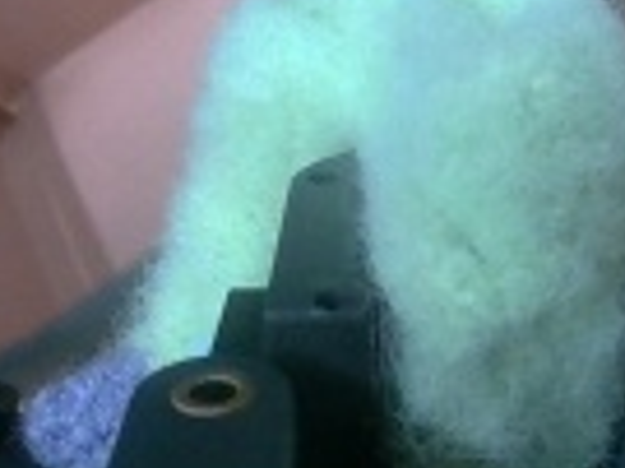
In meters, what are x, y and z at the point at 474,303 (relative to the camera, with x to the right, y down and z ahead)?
(0.012, 0.005, 0.074)

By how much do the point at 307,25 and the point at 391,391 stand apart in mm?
31

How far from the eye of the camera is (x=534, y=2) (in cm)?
7.7

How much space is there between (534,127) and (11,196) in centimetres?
30.2

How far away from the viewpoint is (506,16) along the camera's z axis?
77mm

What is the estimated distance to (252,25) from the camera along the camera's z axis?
0.289ft

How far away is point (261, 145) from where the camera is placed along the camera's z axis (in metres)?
0.092

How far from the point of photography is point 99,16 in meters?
0.370

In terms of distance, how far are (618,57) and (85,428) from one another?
0.061 metres

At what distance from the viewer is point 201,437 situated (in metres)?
0.065

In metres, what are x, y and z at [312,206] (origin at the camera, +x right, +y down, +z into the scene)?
(0.000, -0.002, 0.088)

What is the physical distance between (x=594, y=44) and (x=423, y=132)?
0.049ft

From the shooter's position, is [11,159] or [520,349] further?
[11,159]

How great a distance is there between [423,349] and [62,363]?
147 mm

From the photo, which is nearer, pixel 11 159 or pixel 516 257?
pixel 516 257

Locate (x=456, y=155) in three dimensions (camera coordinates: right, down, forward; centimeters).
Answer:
(1.1, -0.6, 7.4)

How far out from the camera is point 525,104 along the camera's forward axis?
7.3 centimetres

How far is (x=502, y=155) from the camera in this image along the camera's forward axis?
7.3 cm

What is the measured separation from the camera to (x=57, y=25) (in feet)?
1.199

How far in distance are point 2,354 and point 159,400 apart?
147 millimetres
